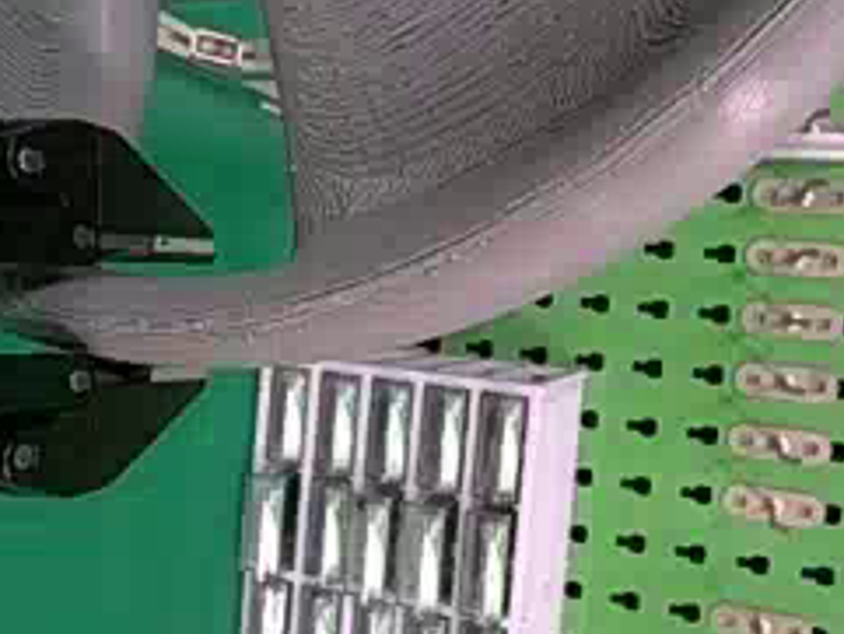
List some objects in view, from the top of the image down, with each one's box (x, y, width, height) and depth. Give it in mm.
metal pegboard clip: [742, 301, 102, 39], 611 mm
metal pegboard clip: [735, 364, 105, 39], 612 mm
metal pegboard clip: [728, 424, 105, 42], 613 mm
metal pegboard clip: [725, 483, 101, 46], 602 mm

